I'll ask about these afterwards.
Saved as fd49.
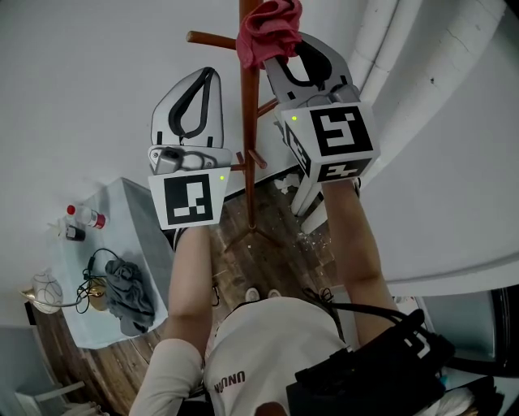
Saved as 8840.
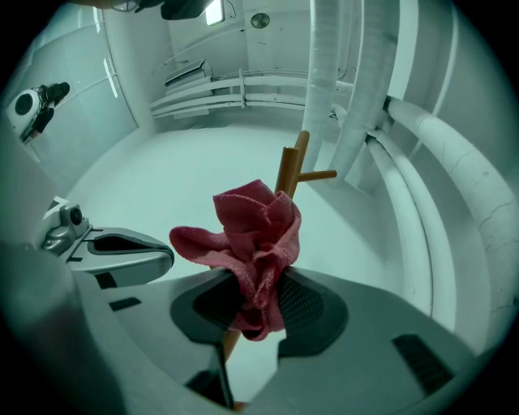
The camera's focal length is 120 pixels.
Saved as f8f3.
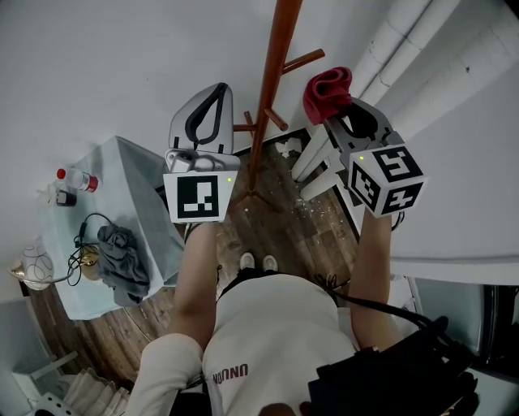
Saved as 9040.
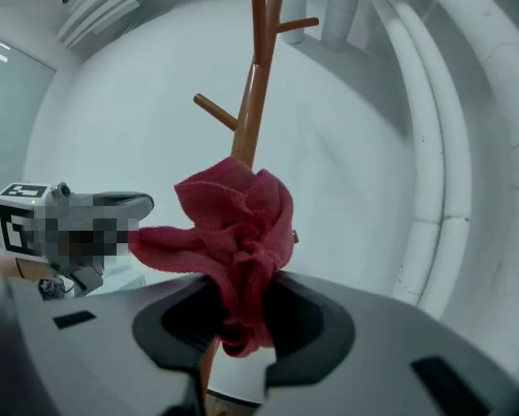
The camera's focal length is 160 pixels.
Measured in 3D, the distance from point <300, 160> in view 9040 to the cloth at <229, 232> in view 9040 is 47.6 cm.
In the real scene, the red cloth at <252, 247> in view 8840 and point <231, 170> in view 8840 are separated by 74.6 cm, point to point.
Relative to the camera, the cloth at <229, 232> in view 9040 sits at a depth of 9.8 cm.
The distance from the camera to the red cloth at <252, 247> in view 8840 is 9.4 cm.
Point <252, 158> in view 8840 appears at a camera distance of 81.6 cm.
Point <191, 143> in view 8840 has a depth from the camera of 107.5 cm.
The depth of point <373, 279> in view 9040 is 50.9 cm.
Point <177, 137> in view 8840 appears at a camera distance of 124.7 cm.
